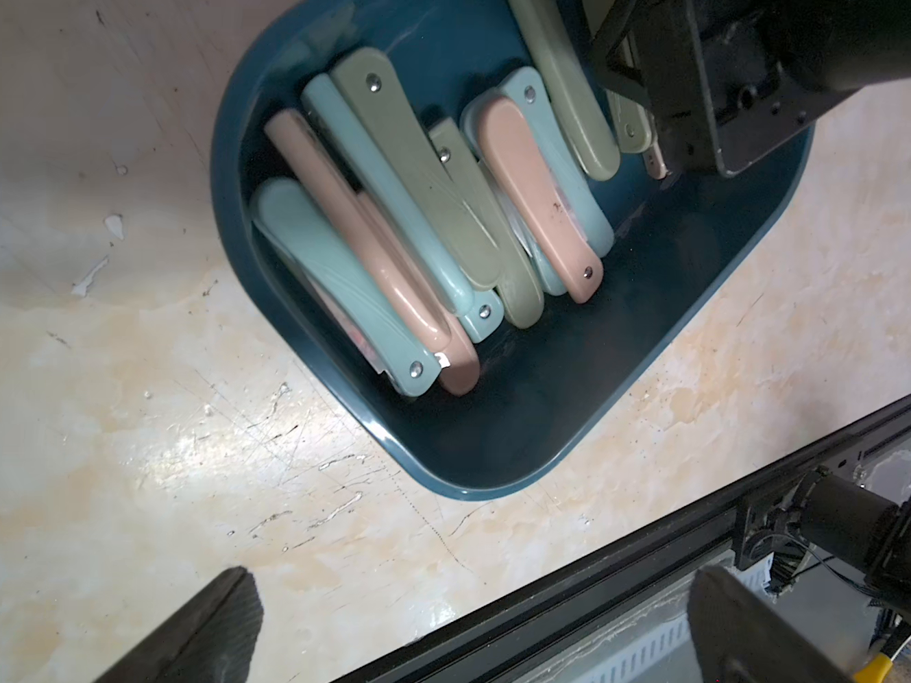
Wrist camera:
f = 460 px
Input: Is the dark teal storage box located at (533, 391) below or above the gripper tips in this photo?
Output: above
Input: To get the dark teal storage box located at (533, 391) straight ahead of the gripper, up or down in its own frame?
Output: down
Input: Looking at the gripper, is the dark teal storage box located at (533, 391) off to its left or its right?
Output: right
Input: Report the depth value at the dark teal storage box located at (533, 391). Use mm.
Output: 208
